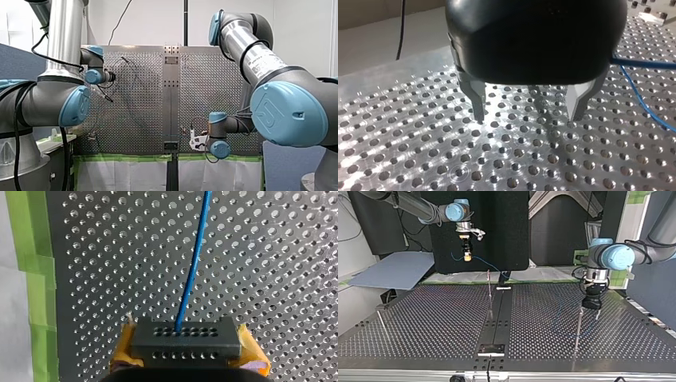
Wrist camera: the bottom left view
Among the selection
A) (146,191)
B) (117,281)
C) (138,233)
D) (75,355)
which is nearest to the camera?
(146,191)

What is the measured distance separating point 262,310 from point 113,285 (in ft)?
0.664

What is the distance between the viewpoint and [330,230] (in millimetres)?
347

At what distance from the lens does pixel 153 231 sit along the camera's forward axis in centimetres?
37.3

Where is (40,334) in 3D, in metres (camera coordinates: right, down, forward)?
(-0.191, 0.071, 0.456)

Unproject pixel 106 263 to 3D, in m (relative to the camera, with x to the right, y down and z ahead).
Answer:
(-0.082, -0.030, 0.399)

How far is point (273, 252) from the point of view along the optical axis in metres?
0.365

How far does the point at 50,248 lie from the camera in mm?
399

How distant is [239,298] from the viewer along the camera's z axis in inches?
15.50

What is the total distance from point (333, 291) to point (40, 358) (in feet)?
1.416

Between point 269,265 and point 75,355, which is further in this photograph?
point 75,355

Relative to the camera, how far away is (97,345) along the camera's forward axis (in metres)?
0.451

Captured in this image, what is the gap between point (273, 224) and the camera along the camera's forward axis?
352mm

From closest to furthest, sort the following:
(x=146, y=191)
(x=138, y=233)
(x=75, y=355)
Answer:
(x=146, y=191) < (x=138, y=233) < (x=75, y=355)

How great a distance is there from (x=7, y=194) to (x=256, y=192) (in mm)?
298

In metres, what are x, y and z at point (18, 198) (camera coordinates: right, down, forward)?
(-0.183, -0.107, 0.378)

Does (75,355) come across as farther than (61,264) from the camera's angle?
Yes

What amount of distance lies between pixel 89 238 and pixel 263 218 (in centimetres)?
21.5

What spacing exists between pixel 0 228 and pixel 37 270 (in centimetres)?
6.8

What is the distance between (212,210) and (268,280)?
0.114 meters

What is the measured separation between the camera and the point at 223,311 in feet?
1.328

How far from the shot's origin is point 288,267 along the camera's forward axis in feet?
1.213

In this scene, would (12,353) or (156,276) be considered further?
(12,353)
